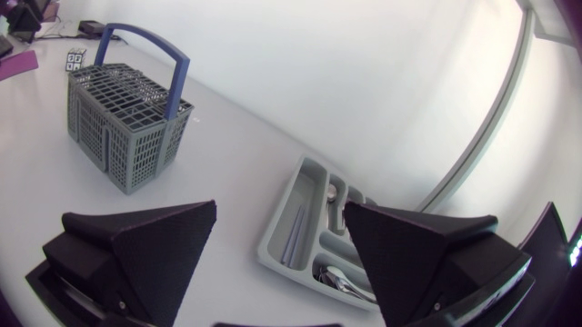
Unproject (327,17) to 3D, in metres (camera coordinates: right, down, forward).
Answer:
(0.160, -0.481, 0.608)

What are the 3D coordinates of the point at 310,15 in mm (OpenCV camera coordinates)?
(99, -489, 614)

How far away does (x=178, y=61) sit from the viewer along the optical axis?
21.8 cm

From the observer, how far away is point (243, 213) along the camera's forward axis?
14.12 inches

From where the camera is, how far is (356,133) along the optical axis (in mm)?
759

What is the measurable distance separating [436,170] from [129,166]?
1049mm

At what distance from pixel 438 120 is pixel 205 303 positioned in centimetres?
93.9

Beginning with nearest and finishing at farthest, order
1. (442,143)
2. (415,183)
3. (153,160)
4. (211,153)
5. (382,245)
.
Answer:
(382,245) → (153,160) → (211,153) → (442,143) → (415,183)

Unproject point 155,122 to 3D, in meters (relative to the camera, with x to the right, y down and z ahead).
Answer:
(-0.165, -0.040, 0.230)

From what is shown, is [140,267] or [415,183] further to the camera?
[415,183]

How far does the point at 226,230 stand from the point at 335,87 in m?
0.61

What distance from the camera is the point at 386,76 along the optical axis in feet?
2.15

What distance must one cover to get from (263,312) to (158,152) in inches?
10.81

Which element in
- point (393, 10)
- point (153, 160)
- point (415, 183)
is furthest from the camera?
point (415, 183)

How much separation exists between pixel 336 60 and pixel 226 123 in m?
0.44

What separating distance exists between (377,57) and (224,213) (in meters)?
0.70

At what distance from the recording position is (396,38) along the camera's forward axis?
1.935 feet

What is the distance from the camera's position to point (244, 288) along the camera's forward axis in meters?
0.24

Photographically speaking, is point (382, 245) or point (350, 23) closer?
point (382, 245)

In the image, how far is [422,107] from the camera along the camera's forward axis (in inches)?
26.33

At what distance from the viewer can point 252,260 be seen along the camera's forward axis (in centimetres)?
28.5

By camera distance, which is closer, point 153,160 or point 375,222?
point 375,222

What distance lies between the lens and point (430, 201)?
574 millimetres
